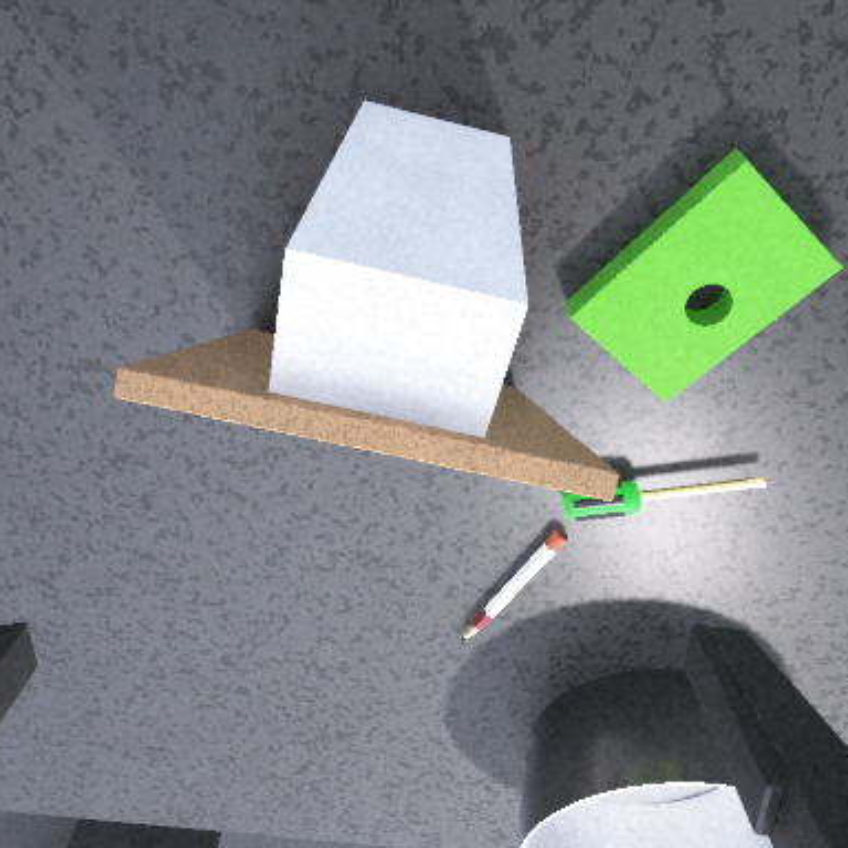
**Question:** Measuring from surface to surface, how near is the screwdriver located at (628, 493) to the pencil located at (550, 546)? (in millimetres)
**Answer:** About 20mm.

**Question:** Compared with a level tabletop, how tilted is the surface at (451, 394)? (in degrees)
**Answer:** About 0°.

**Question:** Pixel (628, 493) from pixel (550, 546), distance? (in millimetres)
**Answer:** About 67mm.

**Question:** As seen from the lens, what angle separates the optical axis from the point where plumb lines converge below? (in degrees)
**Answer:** About 35°.

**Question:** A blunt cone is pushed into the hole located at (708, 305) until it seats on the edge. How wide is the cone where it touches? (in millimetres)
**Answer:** About 24mm.

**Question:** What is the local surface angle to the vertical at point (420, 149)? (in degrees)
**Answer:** About 0°.

